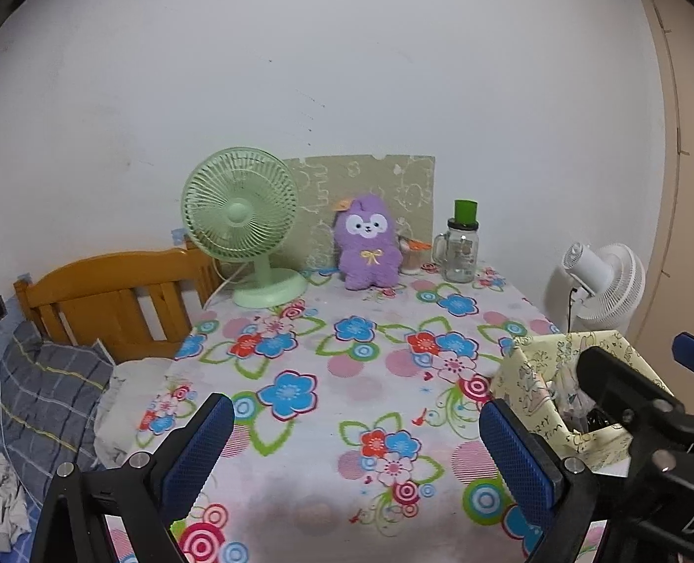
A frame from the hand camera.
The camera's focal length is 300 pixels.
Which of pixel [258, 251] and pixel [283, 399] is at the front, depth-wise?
pixel [283, 399]
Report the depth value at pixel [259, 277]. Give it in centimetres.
65.2 cm
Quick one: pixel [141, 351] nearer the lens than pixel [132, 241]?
no
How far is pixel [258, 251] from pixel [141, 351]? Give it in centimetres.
62.4 cm
